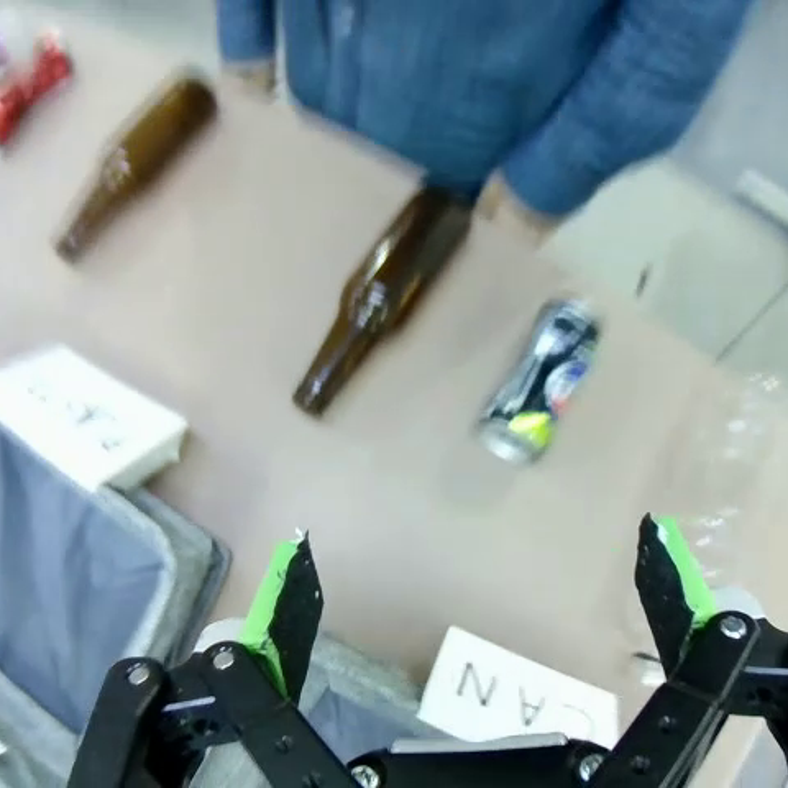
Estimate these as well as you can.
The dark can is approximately 2 inches in width.
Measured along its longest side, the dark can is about 5 inches.
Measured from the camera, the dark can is 16 inches away.
